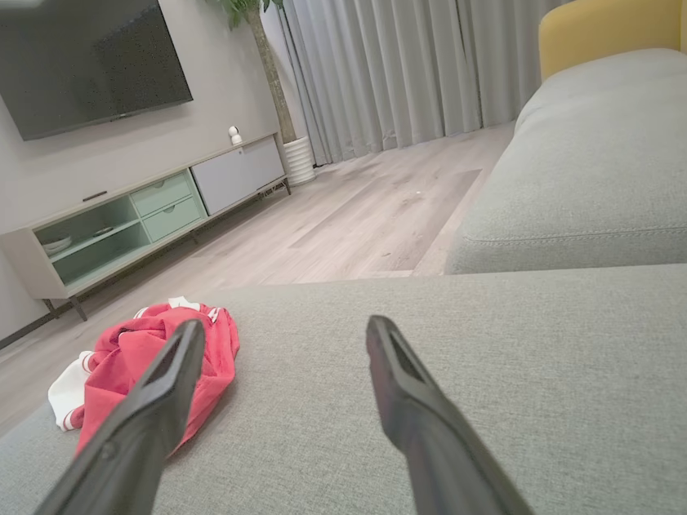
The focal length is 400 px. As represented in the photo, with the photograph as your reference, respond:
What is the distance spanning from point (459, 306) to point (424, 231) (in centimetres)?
134.0

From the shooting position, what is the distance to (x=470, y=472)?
0.213 ft

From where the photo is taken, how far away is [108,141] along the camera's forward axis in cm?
230.3

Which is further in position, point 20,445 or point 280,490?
point 20,445

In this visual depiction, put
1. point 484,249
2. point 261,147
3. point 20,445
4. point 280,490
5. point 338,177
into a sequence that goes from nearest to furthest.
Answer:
point 280,490 → point 20,445 → point 484,249 → point 261,147 → point 338,177

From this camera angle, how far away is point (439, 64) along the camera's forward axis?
11.659 ft

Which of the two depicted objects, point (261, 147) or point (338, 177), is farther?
point (338, 177)

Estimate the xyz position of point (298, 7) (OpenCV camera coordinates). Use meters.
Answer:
(-0.410, -2.217, 3.755)

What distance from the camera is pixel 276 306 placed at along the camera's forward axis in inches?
18.99

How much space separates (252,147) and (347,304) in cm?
273.2

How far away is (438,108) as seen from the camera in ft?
12.16

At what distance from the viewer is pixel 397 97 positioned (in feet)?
12.40

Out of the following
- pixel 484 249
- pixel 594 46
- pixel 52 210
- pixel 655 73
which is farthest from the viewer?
pixel 594 46

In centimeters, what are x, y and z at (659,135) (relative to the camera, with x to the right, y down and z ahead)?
(51.0, -19.7, 74.0)

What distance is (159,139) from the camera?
2645 millimetres

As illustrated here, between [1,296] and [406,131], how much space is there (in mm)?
3350

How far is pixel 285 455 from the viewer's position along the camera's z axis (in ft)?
0.81

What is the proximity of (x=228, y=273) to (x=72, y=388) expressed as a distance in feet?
5.00

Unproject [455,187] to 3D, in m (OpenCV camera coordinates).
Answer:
(0.548, -0.344, 2.163)

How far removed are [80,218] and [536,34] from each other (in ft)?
10.95

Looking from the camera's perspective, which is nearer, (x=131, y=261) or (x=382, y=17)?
(x=131, y=261)

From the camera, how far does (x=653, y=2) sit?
2228mm

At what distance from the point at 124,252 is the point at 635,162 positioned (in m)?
2.18
